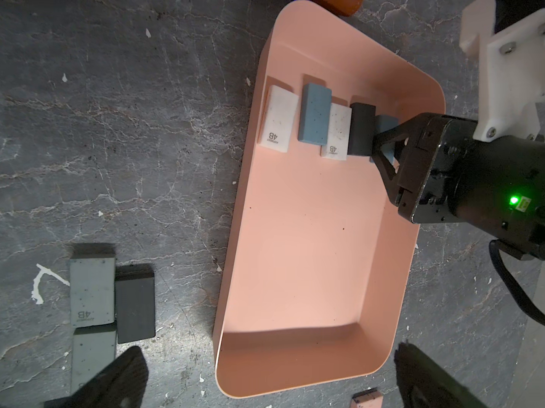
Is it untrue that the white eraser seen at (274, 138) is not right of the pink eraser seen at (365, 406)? No
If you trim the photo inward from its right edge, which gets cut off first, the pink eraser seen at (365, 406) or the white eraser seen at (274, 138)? The pink eraser
